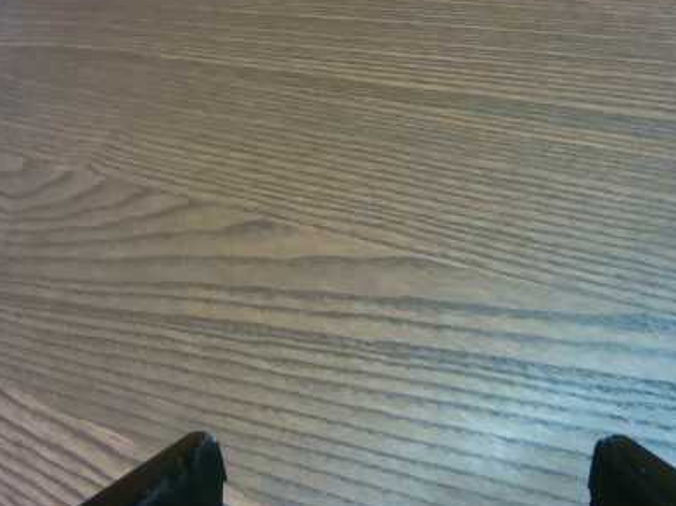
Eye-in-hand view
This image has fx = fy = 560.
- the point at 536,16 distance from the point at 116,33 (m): 0.28
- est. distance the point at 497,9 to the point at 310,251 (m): 0.17
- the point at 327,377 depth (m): 0.24
